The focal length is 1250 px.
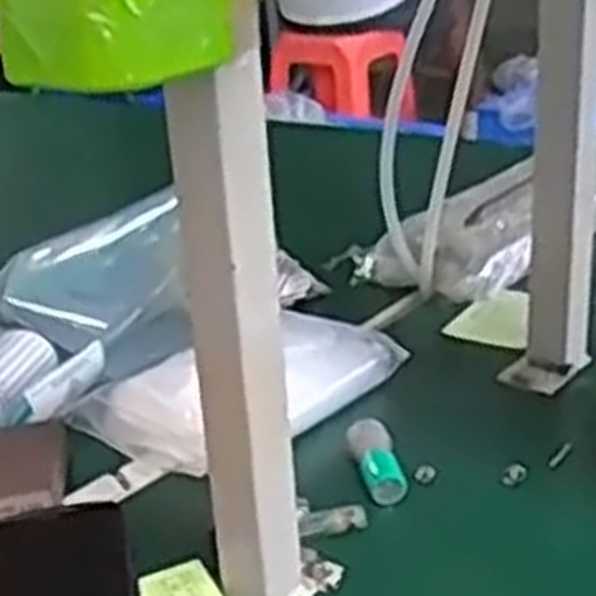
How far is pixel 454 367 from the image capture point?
912 millimetres

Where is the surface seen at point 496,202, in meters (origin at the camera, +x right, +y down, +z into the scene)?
(0.168, -0.080, 1.093)

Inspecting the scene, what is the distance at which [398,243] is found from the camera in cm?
104.4

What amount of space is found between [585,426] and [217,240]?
1.193ft

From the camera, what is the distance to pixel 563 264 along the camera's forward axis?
2.785ft

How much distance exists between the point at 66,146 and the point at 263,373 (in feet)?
4.938

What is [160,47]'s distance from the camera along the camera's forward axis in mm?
461

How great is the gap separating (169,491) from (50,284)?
304mm

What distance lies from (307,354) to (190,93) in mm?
326

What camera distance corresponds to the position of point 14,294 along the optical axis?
3.333 feet

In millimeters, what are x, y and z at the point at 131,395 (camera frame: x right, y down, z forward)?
(-108, 63, 804)

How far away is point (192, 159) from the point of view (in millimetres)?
529

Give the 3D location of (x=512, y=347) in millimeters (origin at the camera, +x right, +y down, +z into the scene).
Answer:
(154, 36, 912)

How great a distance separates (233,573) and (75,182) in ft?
4.911

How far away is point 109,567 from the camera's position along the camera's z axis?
64.8 centimetres

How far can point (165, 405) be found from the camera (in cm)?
79.4

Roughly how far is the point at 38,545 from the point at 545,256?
391 millimetres

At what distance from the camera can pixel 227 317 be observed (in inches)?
21.92
